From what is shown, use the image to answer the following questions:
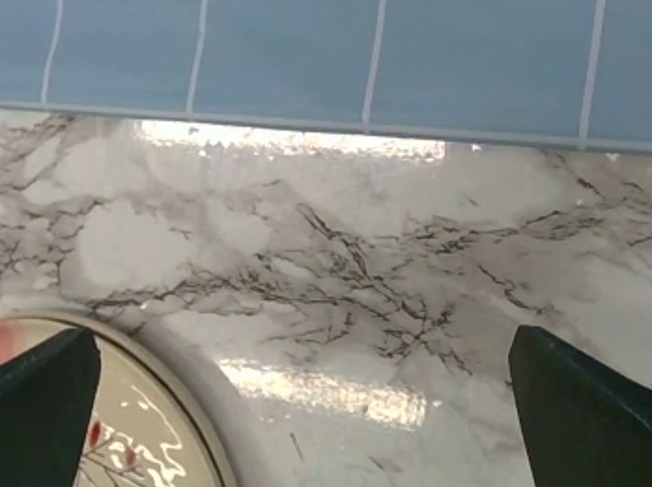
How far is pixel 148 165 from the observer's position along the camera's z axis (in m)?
0.343

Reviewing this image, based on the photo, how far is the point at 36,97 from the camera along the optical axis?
358 millimetres

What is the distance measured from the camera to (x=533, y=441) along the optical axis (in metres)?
0.134

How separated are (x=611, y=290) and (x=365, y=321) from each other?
0.098 meters

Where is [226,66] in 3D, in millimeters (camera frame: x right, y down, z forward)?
(-43, -77, 317)

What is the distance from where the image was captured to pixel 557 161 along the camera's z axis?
272 mm

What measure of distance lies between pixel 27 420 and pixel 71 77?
266mm

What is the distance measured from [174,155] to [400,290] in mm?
122

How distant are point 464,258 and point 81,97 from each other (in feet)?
0.639

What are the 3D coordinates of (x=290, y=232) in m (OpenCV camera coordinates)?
(-0.015, -0.005, 0.318)

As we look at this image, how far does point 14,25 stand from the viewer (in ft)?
1.193

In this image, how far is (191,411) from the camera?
0.329m

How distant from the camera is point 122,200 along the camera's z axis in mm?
351

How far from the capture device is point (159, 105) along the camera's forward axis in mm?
331

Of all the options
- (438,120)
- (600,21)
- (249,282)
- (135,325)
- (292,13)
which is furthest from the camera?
(135,325)

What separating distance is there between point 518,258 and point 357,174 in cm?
7.3

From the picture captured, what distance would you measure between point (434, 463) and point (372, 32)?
0.177 meters

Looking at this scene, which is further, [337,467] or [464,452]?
[337,467]

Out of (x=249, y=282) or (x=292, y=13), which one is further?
(x=249, y=282)

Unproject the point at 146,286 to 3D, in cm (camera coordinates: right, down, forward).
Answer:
(-8.5, 2.1, 35.0)

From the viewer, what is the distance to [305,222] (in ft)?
1.032

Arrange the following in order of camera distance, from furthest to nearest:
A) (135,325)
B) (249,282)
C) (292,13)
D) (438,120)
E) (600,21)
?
(135,325), (249,282), (292,13), (438,120), (600,21)

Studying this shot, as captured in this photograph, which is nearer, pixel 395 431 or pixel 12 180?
pixel 395 431
